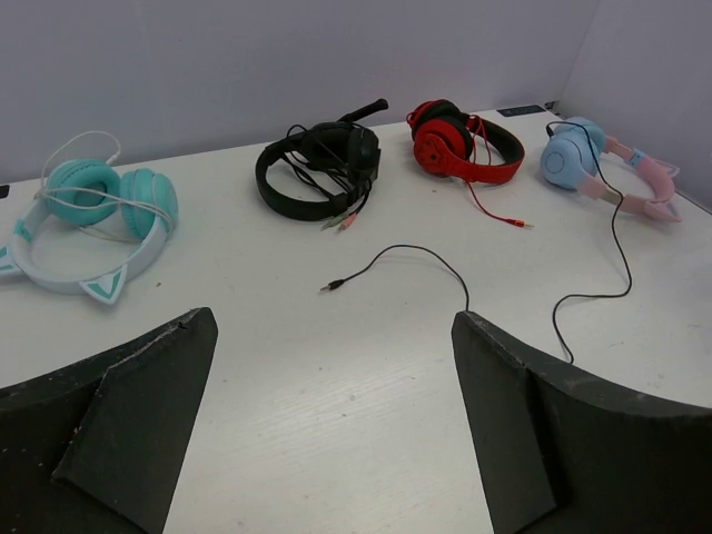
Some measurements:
foreground pick, the spot at (393, 52) vs the spot at (144, 418) ... The spot at (144, 418).
the spot at (385, 309) distance from viewpoint ... 504 mm.
camera range to the spot at (250, 481) ... 366 mm.
measured depth of the spot at (680, 67) ... 722 mm.
the spot at (669, 249) z distance from camera ... 607 mm.
the spot at (350, 297) depth ... 515 mm.
line length the spot at (669, 249) to the spot at (680, 67) ... 347 mm.
